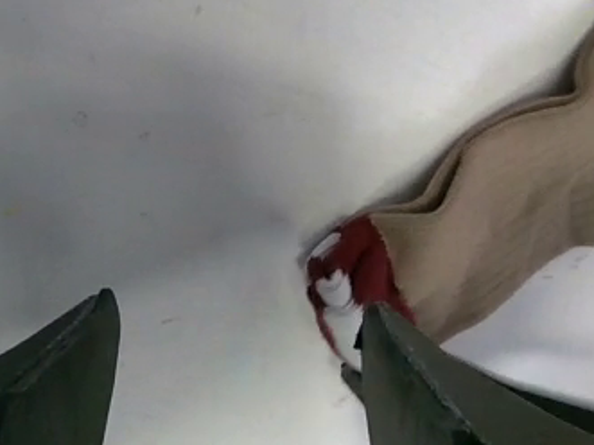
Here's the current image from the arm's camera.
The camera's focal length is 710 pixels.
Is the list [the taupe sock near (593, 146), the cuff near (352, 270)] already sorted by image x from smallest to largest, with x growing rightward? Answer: no
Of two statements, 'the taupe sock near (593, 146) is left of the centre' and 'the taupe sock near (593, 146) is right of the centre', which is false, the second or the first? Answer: the first
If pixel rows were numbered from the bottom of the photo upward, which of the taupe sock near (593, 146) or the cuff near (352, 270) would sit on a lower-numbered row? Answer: the cuff
